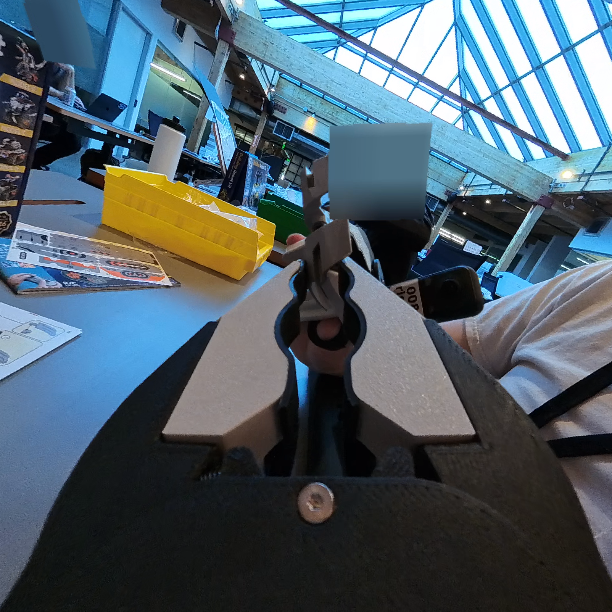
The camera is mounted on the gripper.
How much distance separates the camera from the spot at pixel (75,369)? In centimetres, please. 26.2
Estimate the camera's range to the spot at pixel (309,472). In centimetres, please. 24.7
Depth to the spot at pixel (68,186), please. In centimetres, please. 68.5
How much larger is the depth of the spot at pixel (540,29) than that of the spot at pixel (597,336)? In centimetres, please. 400.0
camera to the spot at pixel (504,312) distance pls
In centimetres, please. 41.7
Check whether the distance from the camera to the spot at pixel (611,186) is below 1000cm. yes
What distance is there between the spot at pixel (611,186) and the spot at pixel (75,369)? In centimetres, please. 680.2
